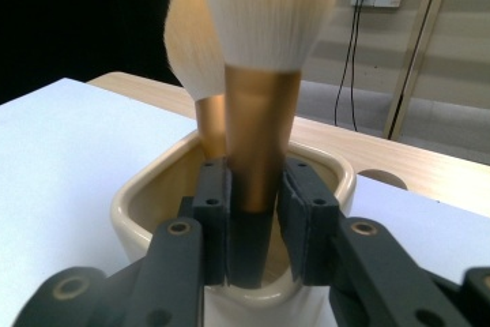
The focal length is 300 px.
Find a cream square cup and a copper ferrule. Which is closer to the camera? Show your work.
Cream square cup: at (147, 198), depth ≈ 13.2 cm
Copper ferrule: at (262, 91), depth ≈ 8.1 cm
Comparison: 8.1 < 13.2
Answer: copper ferrule
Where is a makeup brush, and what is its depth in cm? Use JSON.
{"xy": [189, 37], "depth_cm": 12.1}
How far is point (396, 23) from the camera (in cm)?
110.1
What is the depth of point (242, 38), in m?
0.077
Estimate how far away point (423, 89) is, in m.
1.185
